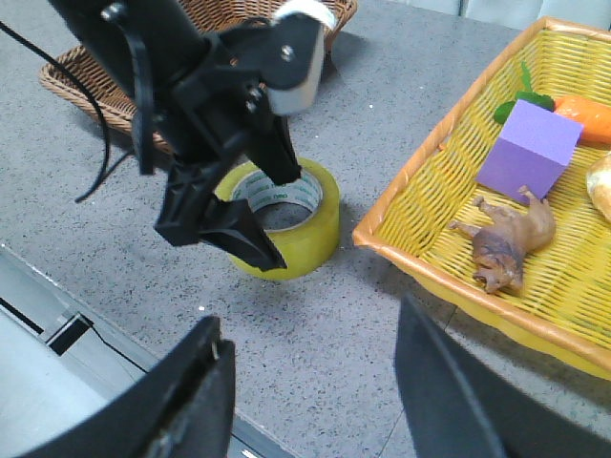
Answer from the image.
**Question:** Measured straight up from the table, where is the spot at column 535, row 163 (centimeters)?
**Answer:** 6.0 cm

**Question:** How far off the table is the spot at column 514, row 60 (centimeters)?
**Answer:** 6.8 cm

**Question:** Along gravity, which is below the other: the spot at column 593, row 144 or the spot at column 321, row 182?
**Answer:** The spot at column 593, row 144

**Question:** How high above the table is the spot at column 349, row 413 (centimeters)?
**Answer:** 0.0 cm

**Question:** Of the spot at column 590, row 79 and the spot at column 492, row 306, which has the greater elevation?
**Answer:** The spot at column 492, row 306

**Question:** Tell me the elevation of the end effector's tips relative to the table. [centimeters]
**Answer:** 22.9 cm

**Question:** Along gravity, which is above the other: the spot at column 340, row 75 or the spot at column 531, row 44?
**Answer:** The spot at column 531, row 44

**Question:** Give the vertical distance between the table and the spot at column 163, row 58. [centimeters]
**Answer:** 21.5 cm

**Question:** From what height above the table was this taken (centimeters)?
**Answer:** 33.7 cm

